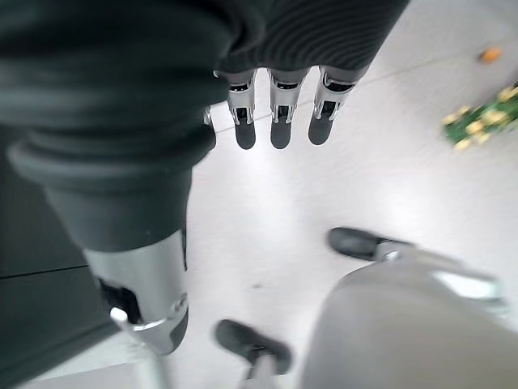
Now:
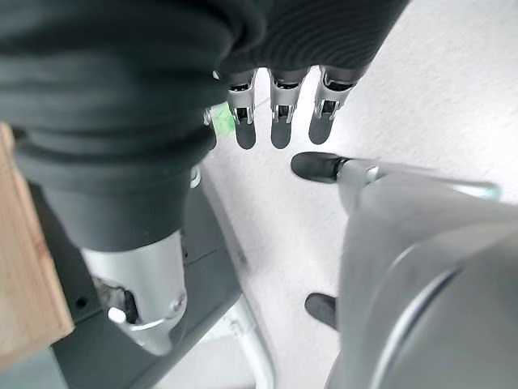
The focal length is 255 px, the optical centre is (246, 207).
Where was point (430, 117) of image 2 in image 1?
[386, 191]
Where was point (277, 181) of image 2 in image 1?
[251, 227]
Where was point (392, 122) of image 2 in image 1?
[355, 190]
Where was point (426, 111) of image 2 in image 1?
[383, 185]
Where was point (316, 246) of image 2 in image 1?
[282, 295]
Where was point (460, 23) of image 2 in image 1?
[411, 122]
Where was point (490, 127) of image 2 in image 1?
[432, 206]
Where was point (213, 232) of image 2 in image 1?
hidden
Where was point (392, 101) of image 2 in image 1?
[356, 173]
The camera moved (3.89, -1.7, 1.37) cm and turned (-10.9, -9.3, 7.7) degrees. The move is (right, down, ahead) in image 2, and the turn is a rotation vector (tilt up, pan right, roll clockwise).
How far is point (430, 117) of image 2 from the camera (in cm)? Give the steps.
Match in image 1: (386, 191)
Lens distortion: small
Without the rotation = (386, 191) rotated by (10.9, 9.3, -7.7) degrees = (445, 111)
Disparity in x = 445 - 430 = 15 px
Pixels from centre = 445 - 246 = 199 px
Depth = (focal length * move right - pixels from centre * move ahead) / disparity = (255 * 3.89 - 199 * 1.37) / 15 = (991.95 - 272.63) / 15 = 719.32 / 15 = 48.0 cm
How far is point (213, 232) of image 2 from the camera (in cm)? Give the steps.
Match in image 1: hidden, so can't triangulate
Estimated depth: about 60.4 cm
